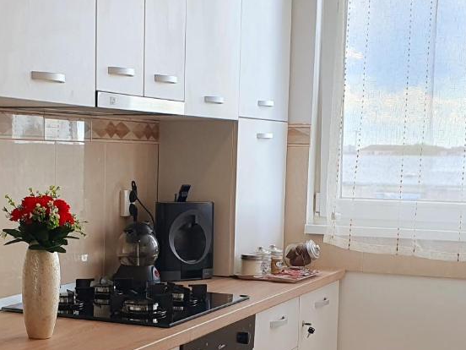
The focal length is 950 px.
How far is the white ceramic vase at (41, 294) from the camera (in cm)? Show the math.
Opposite edges: (43, 249), (37, 339)
True size ≈ 21.9 cm
Size in pixels = sqrt((43 - 37)^2 + (339 - 249)^2) = 90 px
Depth = focal length * true size / size in pixels = 950 * 21.9 / 90 = 231.2 cm
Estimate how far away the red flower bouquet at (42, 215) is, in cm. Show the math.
Opposite edges: (0, 235), (85, 235)
True size ≈ 21.0 cm
Size in pixels = 85 - 0 = 85 px
Depth = focal length * true size / size in pixels = 950 * 21.0 / 85 = 234.7 cm
